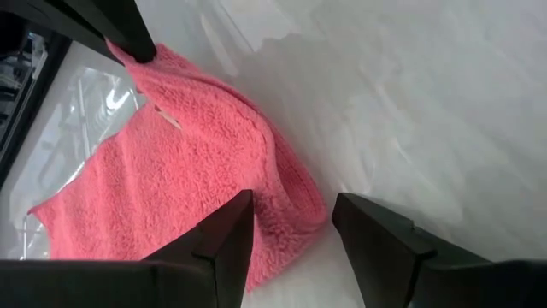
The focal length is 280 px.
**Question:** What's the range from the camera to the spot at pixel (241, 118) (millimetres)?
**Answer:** 118 millimetres

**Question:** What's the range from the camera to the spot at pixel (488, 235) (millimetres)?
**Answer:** 76 millimetres

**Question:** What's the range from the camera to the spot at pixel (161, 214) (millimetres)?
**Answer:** 150 millimetres

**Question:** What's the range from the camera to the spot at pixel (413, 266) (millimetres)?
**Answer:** 62 millimetres

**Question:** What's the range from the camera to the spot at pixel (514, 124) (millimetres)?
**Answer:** 75 millimetres

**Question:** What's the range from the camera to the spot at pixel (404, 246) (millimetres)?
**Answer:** 65 millimetres

